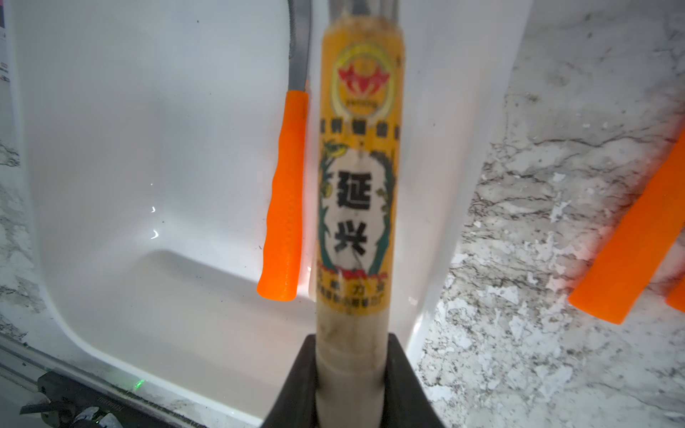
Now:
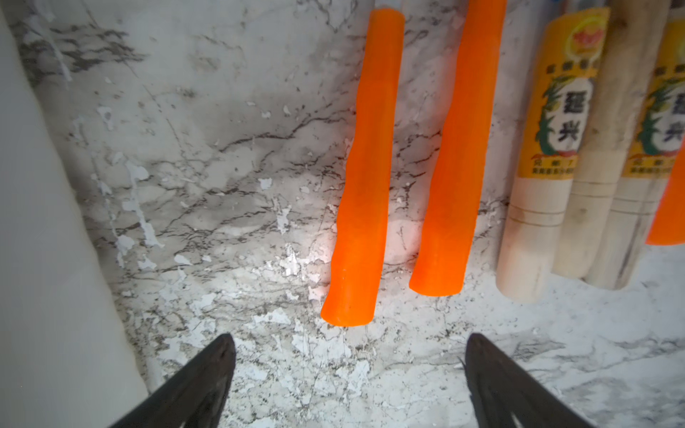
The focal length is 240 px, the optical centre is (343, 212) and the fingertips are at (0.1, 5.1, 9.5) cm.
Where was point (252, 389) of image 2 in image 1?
[450, 353]
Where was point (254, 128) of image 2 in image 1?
[571, 133]
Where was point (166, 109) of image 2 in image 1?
[510, 105]
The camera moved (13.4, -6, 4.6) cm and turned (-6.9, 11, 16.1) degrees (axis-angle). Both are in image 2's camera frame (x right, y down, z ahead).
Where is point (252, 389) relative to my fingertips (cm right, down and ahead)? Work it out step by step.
Match in image 1: (450, 353)
Lens distortion: small
Corrected for the turn = (450, 353) rotated by (6.9, -11, -16.1) degrees = (421, 284)
Parallax in x = 421 - 252 = 169 px
Pixels from centre = 421 - 343 = 78 px
Depth = (focal length * move right - pixels from centre * move ahead) / parallax = (240 * 13.4 - 78 * 4.6) / 169 = (3216 - 358.8) / 169 = 2857.2 / 169 = 16.9 cm
Right of the camera ≈ -6.4 cm
Down from the camera ≈ 11.6 cm
Offset = (right, down, depth) - fingertips = (-6.4, 11.6, 16.9) - (0.1, 5.1, 9.5) = (-6.5, 6.5, 7.4) cm
Between the fingers? no
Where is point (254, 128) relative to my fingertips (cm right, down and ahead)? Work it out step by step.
Match in image 1: (571, 133)
Lens distortion: small
Corrected for the turn = (571, 133) rotated by (6.9, -11, -16.1) degrees = (476, 63)
Parallax in x = 476 - 254 = 222 px
Pixels from centre = 476 - 343 = 133 px
Depth = (focal length * move right - pixels from centre * move ahead) / parallax = (240 * 13.4 - 133 * 4.6) / 222 = (3216 - 611.8) / 222 = 2604.2 / 222 = 11.7 cm
Right of the camera ≈ -4.4 cm
Down from the camera ≈ -3.9 cm
Offset = (right, down, depth) - fingertips = (-4.4, -3.9, 11.7) - (0.1, 5.1, 9.5) = (-4.5, -9.0, 2.2) cm
Between the fingers? no
